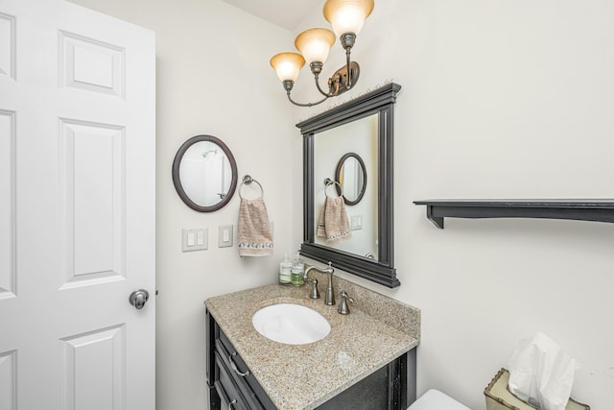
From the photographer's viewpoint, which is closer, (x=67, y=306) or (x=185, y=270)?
(x=67, y=306)

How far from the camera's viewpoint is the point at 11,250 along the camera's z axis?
0.89 metres

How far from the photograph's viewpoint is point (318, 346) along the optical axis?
955mm

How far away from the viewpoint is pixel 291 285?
1595 mm

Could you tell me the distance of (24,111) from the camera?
2.95ft

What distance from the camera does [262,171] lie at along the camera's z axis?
161cm

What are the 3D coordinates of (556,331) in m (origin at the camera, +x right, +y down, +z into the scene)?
(0.66, 0.34, 0.69)

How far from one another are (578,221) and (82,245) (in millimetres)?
1590

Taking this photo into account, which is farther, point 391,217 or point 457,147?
point 391,217

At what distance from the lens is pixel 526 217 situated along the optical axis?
0.69 metres

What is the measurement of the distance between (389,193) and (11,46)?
1445 millimetres

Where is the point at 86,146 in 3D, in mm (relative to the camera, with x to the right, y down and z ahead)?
(-844, -224, 997)

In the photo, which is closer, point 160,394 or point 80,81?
point 80,81

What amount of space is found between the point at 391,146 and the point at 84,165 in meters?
1.21

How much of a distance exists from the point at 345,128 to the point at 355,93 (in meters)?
0.17

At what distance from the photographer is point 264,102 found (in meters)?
1.61

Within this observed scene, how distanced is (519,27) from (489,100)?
20cm

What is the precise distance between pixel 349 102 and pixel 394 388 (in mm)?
1219

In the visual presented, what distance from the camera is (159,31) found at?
1288 mm

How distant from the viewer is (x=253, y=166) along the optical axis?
1.57 metres

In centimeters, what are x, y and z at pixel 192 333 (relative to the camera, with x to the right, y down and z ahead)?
(-61, 69, 139)
